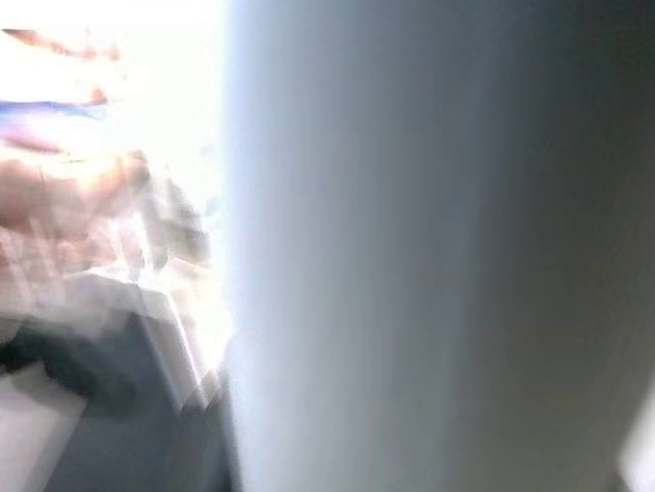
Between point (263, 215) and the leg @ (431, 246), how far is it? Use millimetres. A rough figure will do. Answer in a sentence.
The distance separating the leg @ (431, 246) and point (263, 215) is roughly 24 mm.
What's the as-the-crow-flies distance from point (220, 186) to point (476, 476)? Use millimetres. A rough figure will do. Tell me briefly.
Straight-line distance, point (220, 186) to point (476, 476): 58 mm.
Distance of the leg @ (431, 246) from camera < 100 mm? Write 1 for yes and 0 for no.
1
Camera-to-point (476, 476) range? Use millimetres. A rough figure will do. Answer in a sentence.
The range from the camera to point (476, 476) is 63 mm.
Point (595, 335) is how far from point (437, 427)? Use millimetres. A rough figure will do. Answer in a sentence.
The Euclidean distance from point (437, 427) to point (595, 335) measures 25 mm.
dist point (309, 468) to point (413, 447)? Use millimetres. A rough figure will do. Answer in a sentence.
Taking depth into account, point (309, 468) and point (413, 447) are 17 mm apart.
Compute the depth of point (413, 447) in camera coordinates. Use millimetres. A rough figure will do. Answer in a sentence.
The depth of point (413, 447) is 64 mm.
